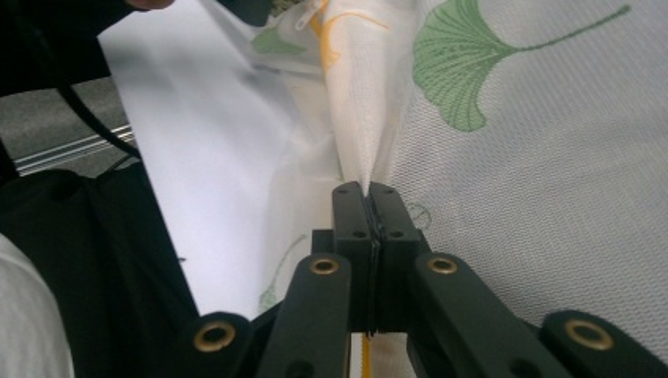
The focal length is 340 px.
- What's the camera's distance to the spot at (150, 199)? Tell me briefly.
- It's 31.6 centimeters away.
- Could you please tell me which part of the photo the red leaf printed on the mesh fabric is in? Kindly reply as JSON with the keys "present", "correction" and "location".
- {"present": false, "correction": "The large leaf printed on the mesh fabric is green, not red.", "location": "upper right"}
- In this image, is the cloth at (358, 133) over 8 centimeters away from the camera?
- yes
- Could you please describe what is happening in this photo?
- A black gripper with brass-coloured fittings is closed at a fold of thin, pale mesh fabric with a printed leaf pattern and some yellow trim. A plain white sheet-like surface lies to the left. Dark fabric and a black cable can be seen at the left edge.
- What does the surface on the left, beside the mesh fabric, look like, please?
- A plain, smooth white surface
